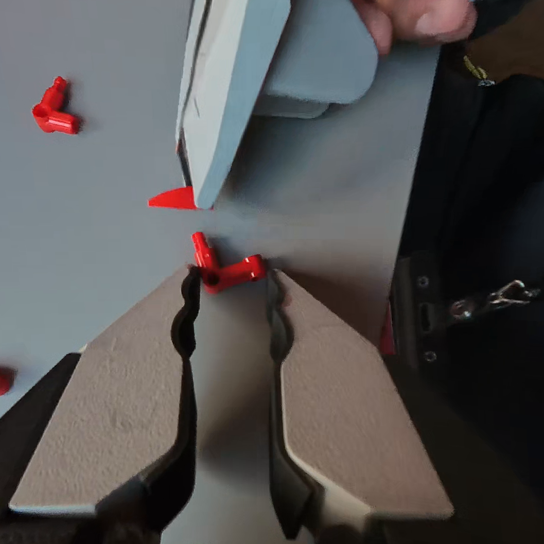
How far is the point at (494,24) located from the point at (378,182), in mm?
78 millimetres
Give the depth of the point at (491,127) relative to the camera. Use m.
0.29 metres
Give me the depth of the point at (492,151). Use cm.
29 centimetres
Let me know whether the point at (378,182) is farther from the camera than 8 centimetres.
yes
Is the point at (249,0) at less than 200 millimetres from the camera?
yes
